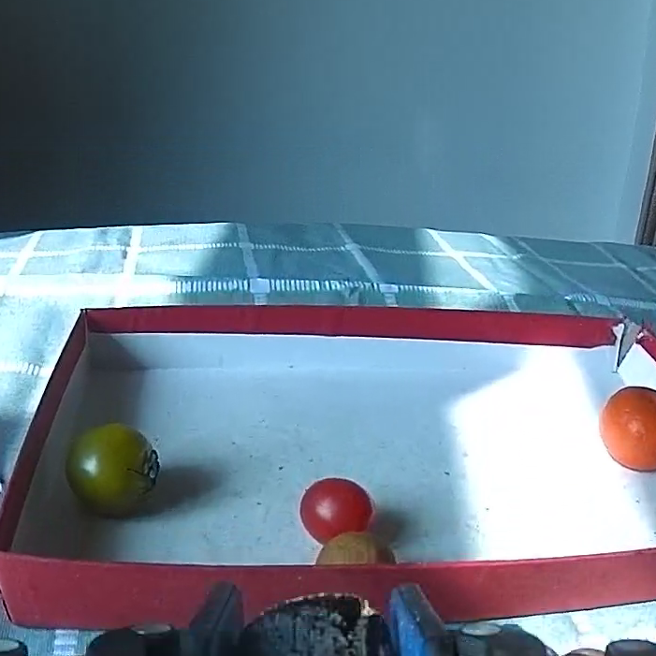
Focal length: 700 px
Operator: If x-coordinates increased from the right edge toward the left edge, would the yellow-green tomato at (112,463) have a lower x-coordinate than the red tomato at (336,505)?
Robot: no
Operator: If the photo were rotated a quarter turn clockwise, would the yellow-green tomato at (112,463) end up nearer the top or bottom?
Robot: top
